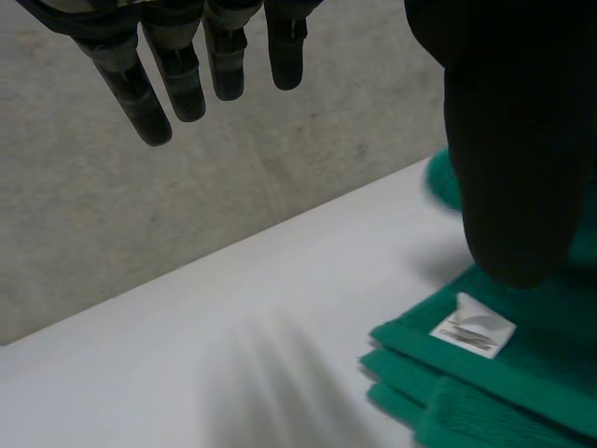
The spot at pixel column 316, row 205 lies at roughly 73.7 cm from the camera.
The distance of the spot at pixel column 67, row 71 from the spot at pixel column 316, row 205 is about 47.2 cm.
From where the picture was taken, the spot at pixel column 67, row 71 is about 55.6 cm away.
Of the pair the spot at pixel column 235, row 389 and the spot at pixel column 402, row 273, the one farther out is the spot at pixel column 402, row 273.
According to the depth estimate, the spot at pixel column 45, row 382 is 43.1 cm from the camera.
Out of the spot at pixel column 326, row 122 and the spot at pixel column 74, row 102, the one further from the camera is the spot at pixel column 326, row 122.
